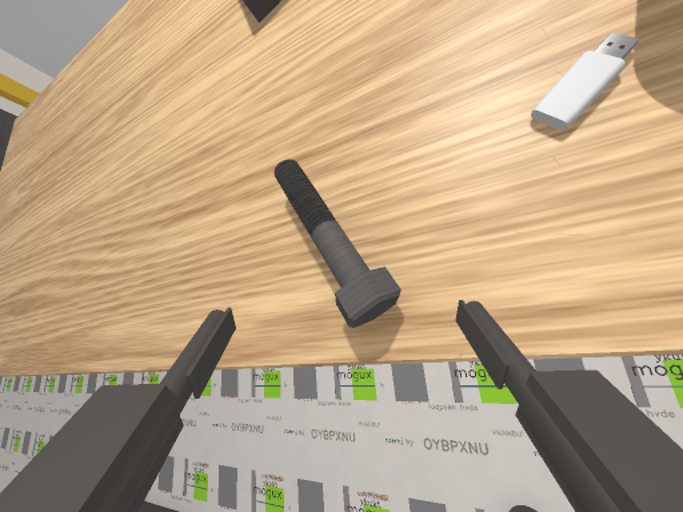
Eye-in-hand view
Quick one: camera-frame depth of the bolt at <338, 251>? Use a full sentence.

Relative to the camera, the bolt at <338, 251> sits at a depth of 6 in.

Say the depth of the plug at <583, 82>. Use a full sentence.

The estimated depth of the plug at <583, 82> from the camera is 5 in.

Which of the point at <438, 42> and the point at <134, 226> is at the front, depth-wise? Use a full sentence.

Between the point at <438, 42> and the point at <134, 226>, the one more in the foreground is the point at <438, 42>.

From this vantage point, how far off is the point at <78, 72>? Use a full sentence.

The point at <78, 72> has a depth from the camera of 21 in.

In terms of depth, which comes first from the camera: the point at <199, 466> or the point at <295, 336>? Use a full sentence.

In this photo, of the point at <199, 466> and the point at <295, 336>, the one closer to the camera is the point at <295, 336>.

